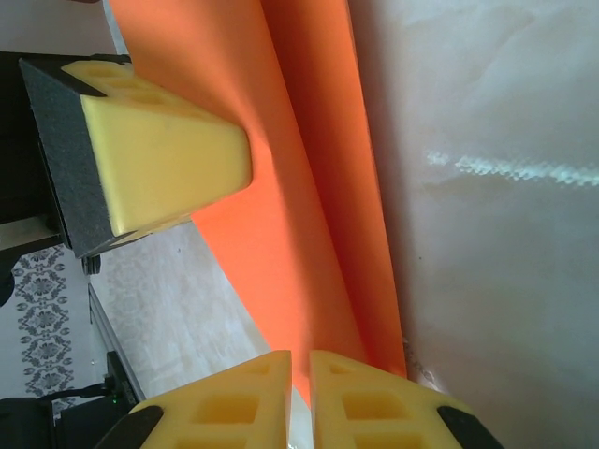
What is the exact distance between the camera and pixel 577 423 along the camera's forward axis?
0.229 feet

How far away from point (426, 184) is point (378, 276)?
1.05 inches

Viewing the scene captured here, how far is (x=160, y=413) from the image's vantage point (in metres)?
0.061

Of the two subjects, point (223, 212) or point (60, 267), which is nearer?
point (223, 212)

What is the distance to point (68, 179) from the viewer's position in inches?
3.63

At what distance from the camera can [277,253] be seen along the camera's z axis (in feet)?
0.302

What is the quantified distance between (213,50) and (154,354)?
28.9cm

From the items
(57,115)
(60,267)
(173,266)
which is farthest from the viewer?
(60,267)

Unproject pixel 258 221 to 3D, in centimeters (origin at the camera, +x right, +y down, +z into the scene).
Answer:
(-1.0, -0.2, 9.3)

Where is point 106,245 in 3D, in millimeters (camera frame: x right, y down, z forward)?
(-51, 5, 97)

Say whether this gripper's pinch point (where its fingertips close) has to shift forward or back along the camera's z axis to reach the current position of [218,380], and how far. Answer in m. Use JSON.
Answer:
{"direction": "back", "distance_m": 0.020}

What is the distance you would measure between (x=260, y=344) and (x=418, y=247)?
9.7 cm

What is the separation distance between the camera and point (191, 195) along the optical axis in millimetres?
84

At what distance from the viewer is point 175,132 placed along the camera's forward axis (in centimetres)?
8.0

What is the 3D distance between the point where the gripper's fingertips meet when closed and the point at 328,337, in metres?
0.010

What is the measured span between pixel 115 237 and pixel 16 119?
0.053 metres

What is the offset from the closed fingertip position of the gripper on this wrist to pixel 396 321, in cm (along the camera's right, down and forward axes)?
(2.5, -1.1, 0.4)

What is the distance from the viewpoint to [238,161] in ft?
0.277

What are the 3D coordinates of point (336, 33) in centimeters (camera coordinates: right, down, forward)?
(0.9, -4.8, 9.0)

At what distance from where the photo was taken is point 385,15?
9.8 centimetres

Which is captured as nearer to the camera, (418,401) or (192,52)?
(418,401)

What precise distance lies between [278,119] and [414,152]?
0.116ft

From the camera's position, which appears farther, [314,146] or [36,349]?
[36,349]

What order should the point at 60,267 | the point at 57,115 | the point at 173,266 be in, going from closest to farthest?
1. the point at 57,115
2. the point at 173,266
3. the point at 60,267

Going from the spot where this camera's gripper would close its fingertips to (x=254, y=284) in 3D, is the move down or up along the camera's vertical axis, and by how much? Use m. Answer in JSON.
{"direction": "up", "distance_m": 0.020}

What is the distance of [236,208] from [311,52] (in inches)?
1.78

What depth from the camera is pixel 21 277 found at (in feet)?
1.849
